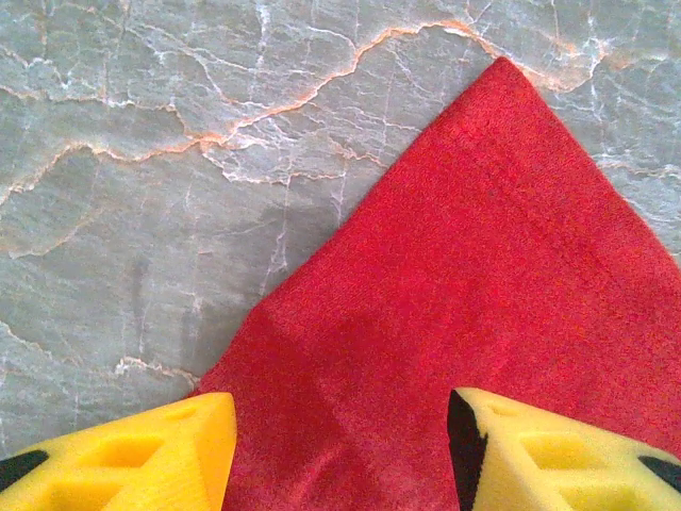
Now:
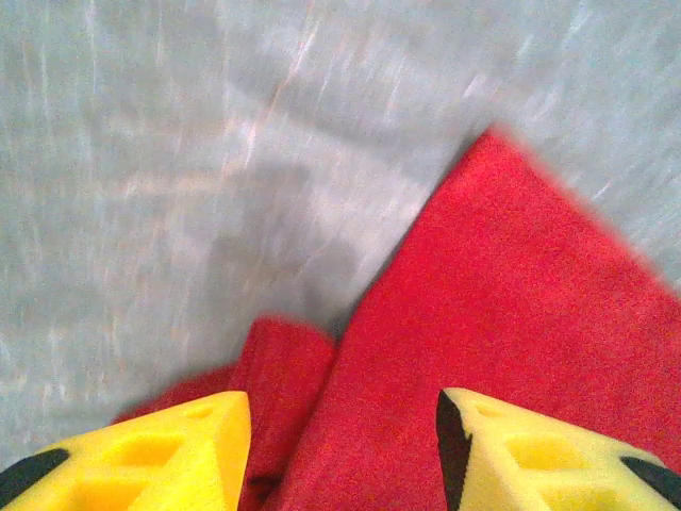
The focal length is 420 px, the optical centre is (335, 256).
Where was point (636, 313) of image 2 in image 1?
out of view
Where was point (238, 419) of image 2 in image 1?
on the gripper
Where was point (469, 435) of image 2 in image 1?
on the gripper
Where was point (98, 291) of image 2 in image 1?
out of view
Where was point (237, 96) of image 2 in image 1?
out of view
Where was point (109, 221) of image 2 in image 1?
out of view
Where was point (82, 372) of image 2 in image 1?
out of view
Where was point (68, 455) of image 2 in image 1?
on the gripper
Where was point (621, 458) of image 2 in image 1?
on the gripper
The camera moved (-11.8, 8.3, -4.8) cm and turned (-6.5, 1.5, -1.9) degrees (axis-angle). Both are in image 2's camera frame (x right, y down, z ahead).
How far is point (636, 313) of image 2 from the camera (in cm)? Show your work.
Same point in image 1: out of view, so can't triangulate
Estimated depth ≈ 19.0 cm
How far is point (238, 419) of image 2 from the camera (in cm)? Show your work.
Same point in image 1: it moves with the camera, so can't triangulate
Estimated depth ≈ 8.9 cm
